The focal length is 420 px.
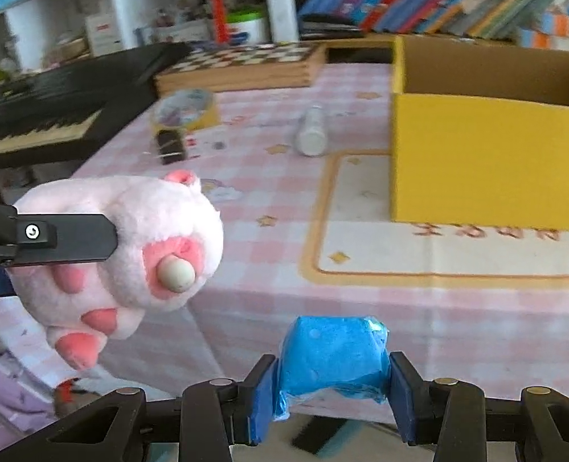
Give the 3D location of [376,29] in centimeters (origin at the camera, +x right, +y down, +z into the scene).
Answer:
(17.9, -42.2, 79.7)

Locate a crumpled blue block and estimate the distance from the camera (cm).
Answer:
(332, 358), 11.7 cm

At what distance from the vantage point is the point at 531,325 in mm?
270

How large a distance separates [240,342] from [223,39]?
0.682 metres

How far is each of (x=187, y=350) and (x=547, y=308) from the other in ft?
1.068

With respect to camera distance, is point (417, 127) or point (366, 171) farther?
point (366, 171)

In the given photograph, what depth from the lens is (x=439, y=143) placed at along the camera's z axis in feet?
1.010

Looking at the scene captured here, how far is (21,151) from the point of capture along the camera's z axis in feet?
2.307

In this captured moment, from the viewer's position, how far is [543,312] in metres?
0.263

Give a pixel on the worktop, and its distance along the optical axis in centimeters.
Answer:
[503,301], 27.8 centimeters

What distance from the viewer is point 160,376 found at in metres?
0.458

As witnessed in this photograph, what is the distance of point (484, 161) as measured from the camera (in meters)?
0.307

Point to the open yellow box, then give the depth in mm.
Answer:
(520, 170), 302 mm

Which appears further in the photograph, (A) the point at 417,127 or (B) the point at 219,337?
(B) the point at 219,337

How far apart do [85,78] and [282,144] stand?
591mm

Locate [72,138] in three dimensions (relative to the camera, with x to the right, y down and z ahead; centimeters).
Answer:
(-37.0, -16.3, 66.1)

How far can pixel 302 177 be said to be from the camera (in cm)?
44.6

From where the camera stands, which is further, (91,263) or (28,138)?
(28,138)

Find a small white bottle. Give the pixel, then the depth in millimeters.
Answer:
(312,133), 463 millimeters

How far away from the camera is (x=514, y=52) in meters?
0.421

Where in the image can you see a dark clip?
[170, 147]

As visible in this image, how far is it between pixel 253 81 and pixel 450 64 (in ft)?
1.143
